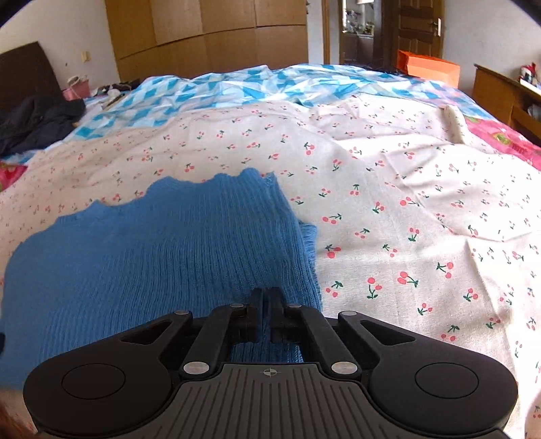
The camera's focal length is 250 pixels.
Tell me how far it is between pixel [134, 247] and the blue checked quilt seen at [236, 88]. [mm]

515 millimetres

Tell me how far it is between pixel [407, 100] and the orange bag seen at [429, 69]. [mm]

550 millimetres

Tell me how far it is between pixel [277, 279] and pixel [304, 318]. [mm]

55 millimetres

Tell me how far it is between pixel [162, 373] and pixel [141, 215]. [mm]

212 millimetres

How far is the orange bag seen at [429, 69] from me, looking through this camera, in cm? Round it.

70 centimetres

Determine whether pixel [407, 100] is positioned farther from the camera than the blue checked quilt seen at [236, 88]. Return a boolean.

false

